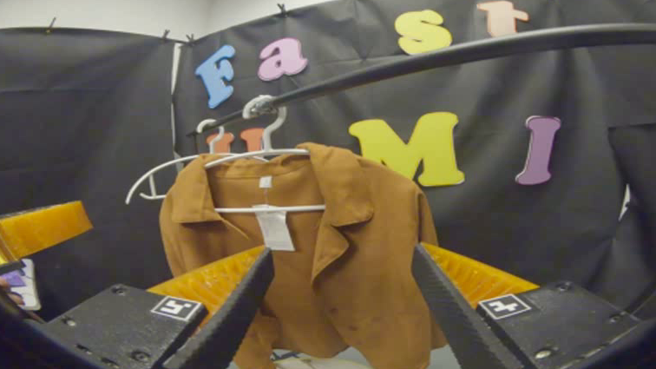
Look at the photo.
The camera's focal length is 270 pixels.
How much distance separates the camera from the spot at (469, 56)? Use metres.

About 0.138 metres from the camera.

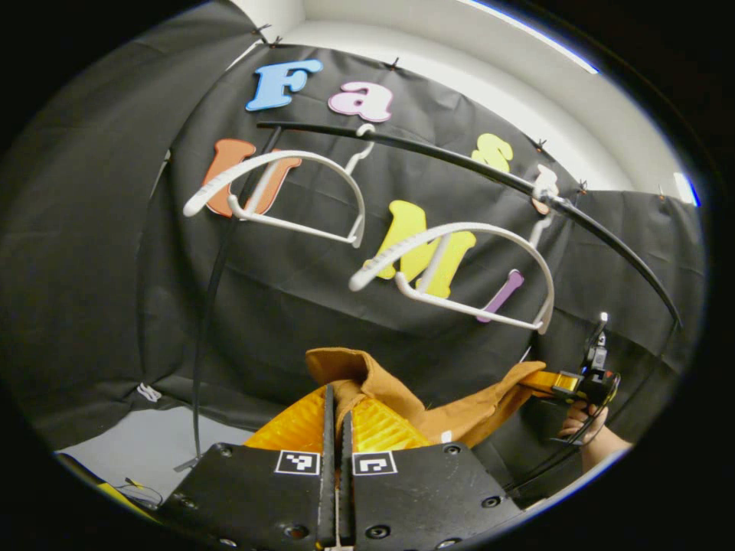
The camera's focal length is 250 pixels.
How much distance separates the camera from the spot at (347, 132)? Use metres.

About 0.274 metres from the camera.

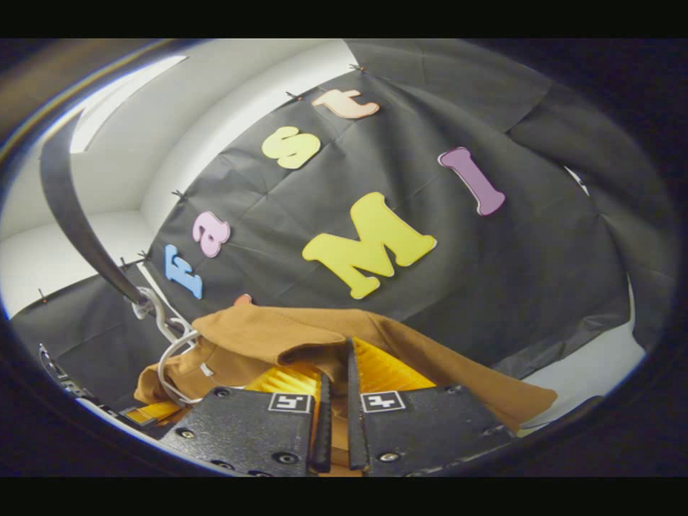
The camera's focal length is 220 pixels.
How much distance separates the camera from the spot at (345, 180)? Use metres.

About 0.655 metres from the camera.

